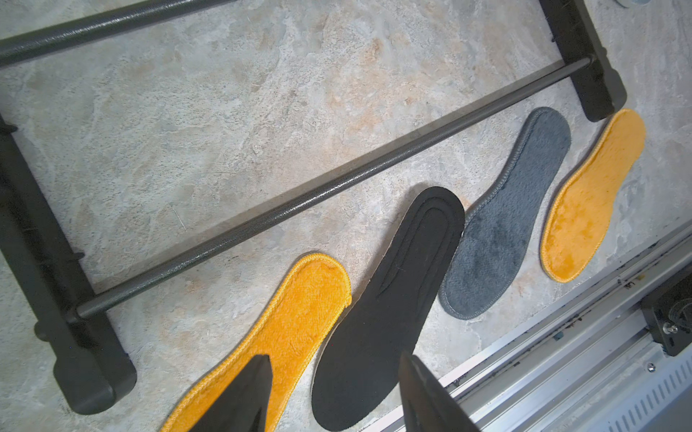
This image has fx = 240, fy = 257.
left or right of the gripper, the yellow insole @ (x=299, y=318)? left
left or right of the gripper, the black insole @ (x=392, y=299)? right
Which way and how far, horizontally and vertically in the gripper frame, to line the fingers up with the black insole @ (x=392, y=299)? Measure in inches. right 2.1 inches; down 3.0 inches
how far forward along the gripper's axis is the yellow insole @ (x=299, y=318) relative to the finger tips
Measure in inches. 3.7 inches
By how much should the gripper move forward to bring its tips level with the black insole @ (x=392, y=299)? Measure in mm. 114 millimeters
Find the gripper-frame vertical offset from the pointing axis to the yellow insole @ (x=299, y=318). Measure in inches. down 3.0 inches
